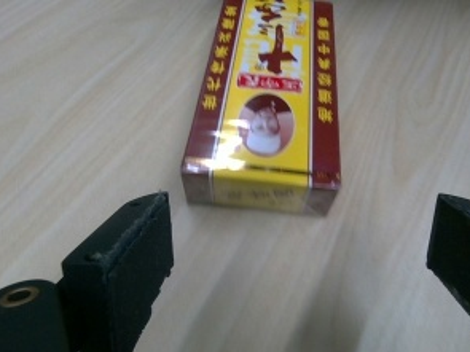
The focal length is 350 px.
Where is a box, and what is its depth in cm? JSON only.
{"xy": [260, 163], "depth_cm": 12.8}
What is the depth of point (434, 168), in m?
0.167
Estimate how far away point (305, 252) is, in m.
0.140
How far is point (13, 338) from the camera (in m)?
0.052
